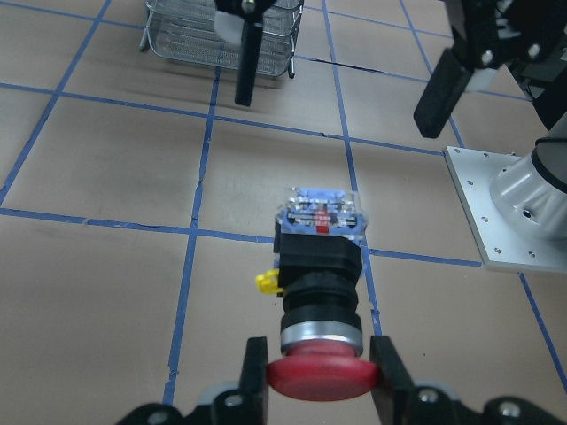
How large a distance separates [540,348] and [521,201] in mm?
227

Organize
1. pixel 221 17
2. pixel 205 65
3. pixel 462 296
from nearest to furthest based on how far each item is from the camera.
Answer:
pixel 221 17 < pixel 462 296 < pixel 205 65

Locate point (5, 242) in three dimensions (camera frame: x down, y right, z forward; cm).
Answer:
(3.2, -32.4, 47.3)

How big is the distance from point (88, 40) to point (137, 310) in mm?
543

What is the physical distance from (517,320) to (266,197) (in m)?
0.388

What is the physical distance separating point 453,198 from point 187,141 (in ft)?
1.461

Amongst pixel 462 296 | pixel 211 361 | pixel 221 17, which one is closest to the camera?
pixel 221 17

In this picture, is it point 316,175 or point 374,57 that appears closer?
point 316,175

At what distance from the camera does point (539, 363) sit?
52.7 cm

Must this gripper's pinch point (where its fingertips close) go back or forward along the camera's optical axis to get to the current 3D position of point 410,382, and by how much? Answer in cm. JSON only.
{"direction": "back", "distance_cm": 3.8}

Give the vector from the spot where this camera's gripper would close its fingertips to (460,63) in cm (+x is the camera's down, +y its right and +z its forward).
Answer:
(-12.3, 6.4, 1.9)

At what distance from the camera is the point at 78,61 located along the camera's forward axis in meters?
0.698

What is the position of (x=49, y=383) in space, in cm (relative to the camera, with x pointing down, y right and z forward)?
(16.4, -22.9, 39.5)

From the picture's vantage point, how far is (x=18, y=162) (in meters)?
0.545

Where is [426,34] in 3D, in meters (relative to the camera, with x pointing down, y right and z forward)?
(-0.464, 0.363, 1.061)

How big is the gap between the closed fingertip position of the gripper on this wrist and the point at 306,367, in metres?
0.032

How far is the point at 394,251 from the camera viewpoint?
23.26 inches

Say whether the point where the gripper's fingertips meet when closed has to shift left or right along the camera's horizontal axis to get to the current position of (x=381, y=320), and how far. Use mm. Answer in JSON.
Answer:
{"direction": "right", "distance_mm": 108}

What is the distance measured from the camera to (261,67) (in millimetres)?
777

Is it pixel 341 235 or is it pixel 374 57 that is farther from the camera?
pixel 374 57

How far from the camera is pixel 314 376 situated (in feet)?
0.427

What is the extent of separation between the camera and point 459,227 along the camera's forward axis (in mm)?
650

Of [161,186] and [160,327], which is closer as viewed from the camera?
[160,327]

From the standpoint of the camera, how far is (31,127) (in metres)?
0.586

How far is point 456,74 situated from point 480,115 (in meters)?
0.785

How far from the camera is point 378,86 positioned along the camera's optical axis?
0.859 m

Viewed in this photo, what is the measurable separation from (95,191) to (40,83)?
0.805ft
